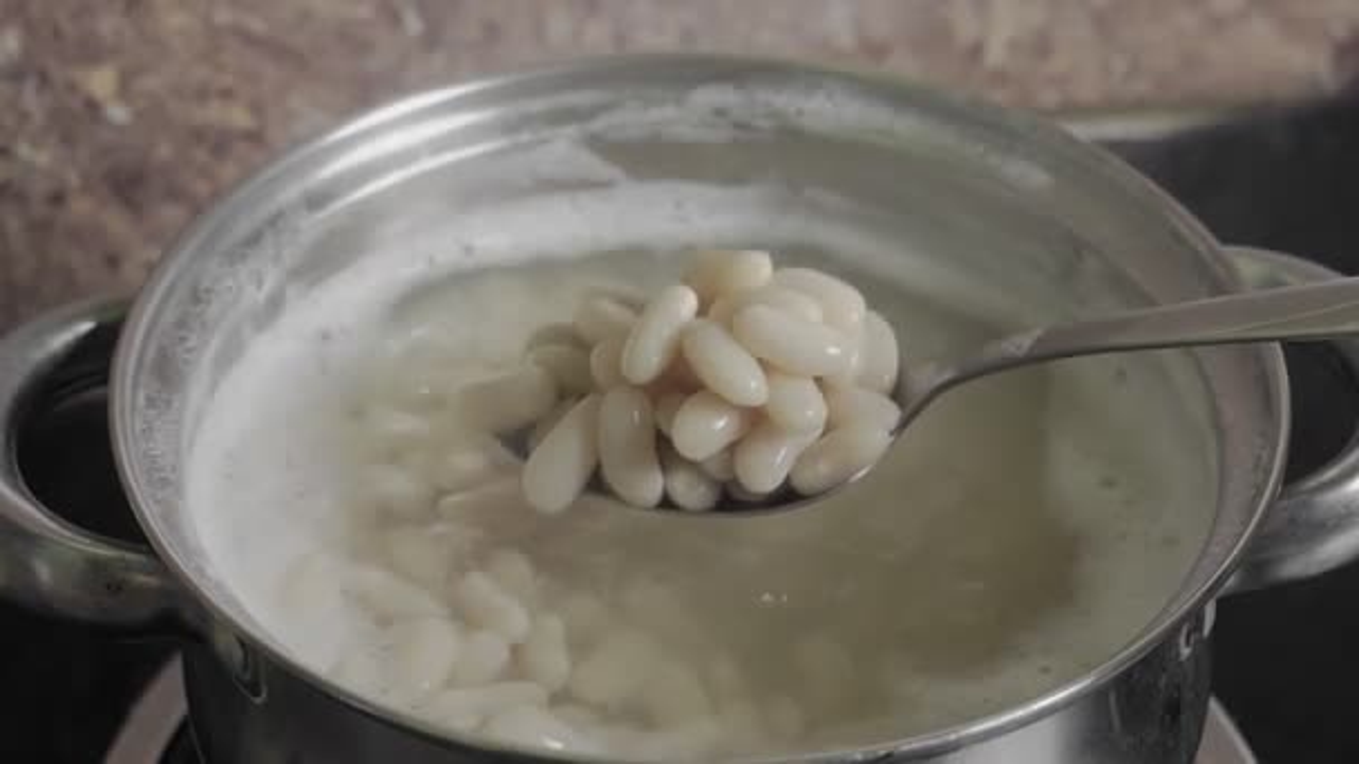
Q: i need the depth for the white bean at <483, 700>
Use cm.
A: 38.5 centimeters.
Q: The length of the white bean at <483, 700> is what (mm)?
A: 18 millimeters.
